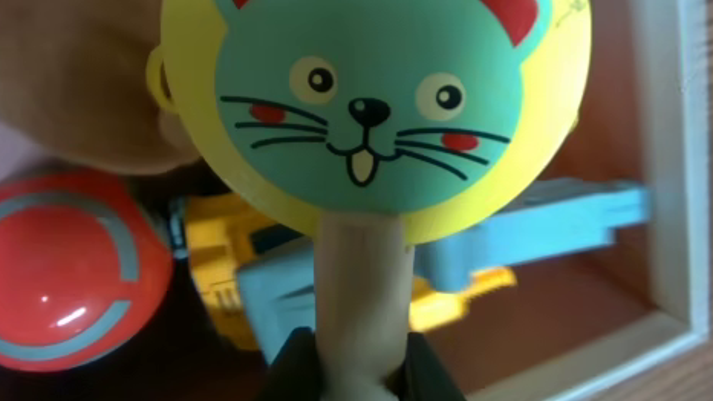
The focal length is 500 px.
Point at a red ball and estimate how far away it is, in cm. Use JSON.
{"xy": [54, 264], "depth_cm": 12.0}
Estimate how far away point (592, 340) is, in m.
0.141
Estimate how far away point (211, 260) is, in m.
0.142
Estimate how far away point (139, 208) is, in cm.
13.9
